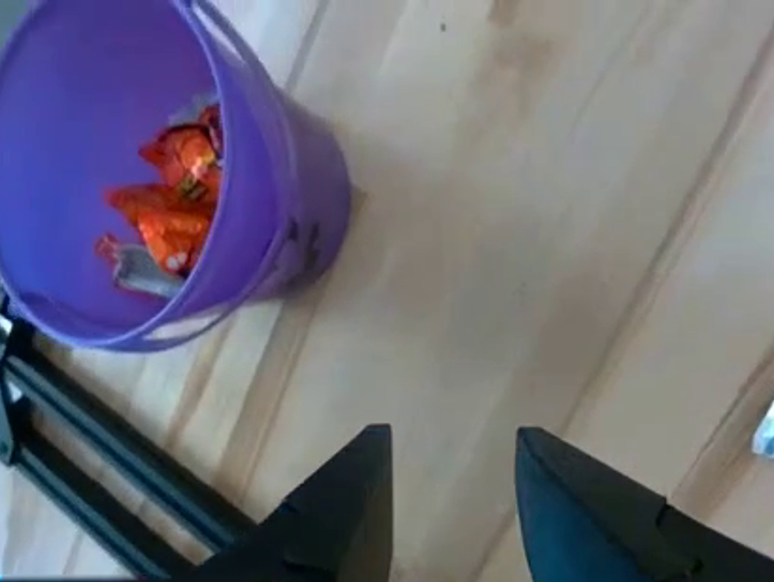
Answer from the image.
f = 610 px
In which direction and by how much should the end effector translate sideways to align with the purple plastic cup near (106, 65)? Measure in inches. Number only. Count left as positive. +5.8
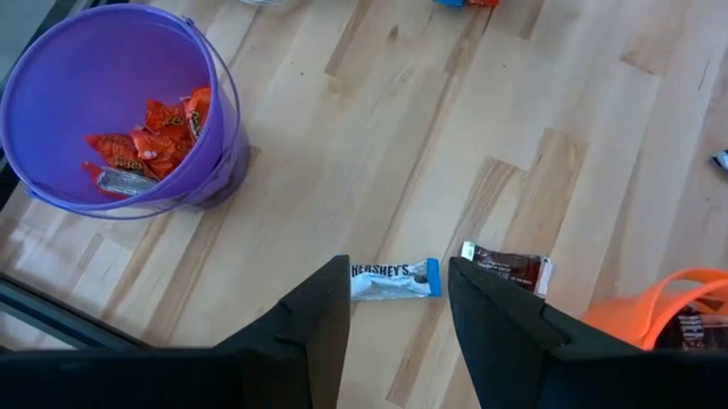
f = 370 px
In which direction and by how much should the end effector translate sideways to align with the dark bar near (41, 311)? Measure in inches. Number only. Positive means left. +11.5
